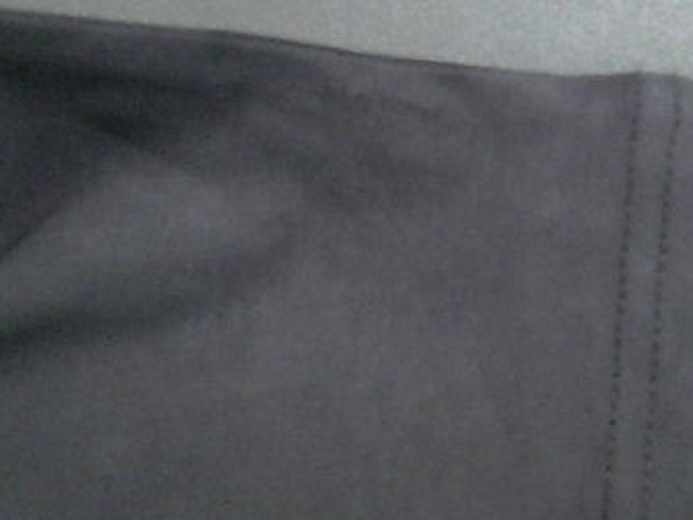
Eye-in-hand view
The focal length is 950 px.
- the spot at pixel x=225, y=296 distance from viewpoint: 164 mm
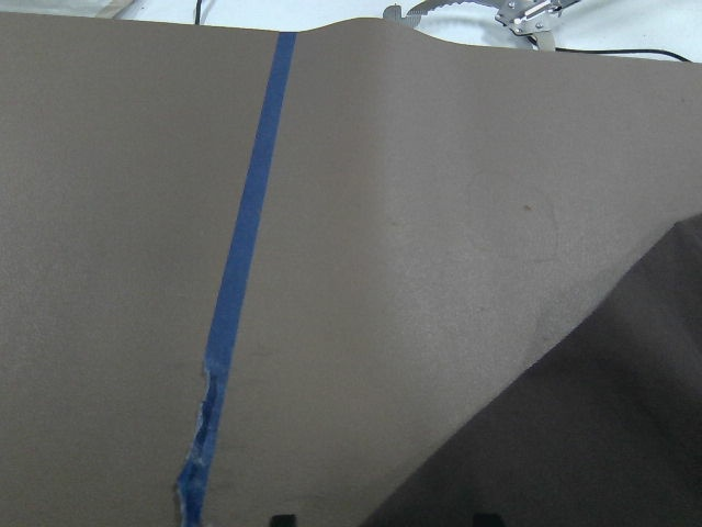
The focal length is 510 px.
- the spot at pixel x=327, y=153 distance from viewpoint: 241 mm
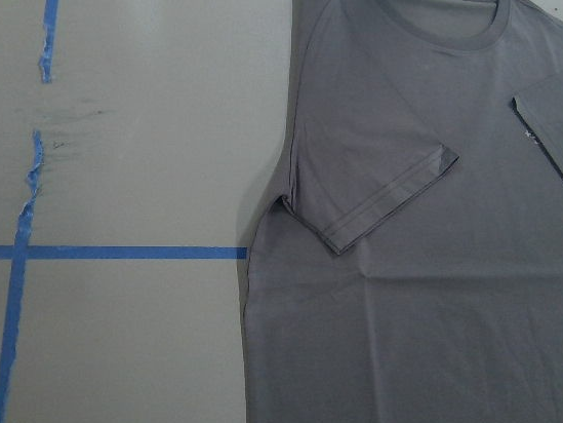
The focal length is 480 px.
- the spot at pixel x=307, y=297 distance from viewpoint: 393 mm
